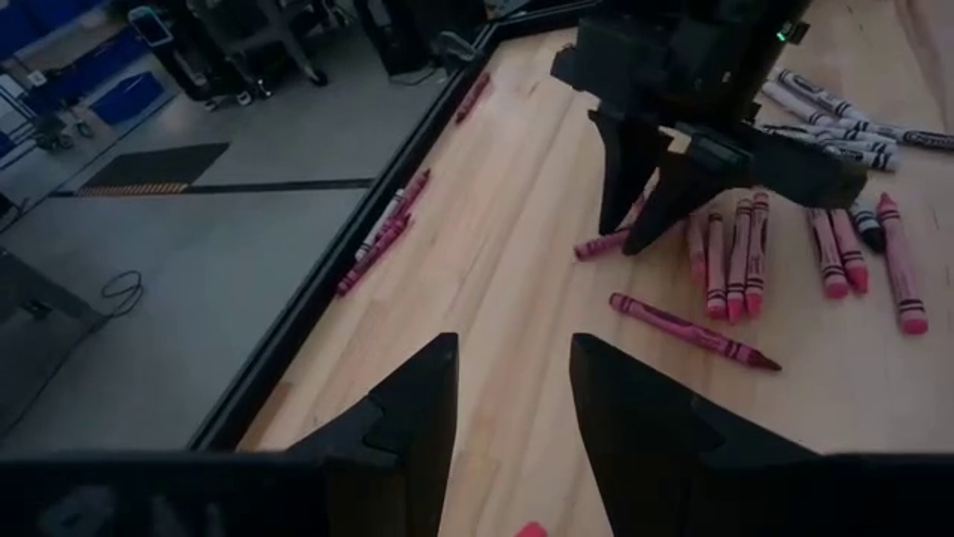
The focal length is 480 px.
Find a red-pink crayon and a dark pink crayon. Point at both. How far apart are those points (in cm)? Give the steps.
Red-pink crayon: at (677, 327), depth ≈ 25.8 cm
Dark pink crayon: at (826, 246), depth ≈ 25.6 cm
Gap across the image ≈ 9.1 cm
Depth gap = 25.8 - 25.6 = 0.2 cm
Distance = sqrt(gap across the image^2 + depth gap^2) = sqrt(9.1^2 + 0.2^2) = 9.1 cm
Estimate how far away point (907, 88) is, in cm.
31.9
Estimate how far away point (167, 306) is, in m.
2.11
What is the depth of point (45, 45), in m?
4.28
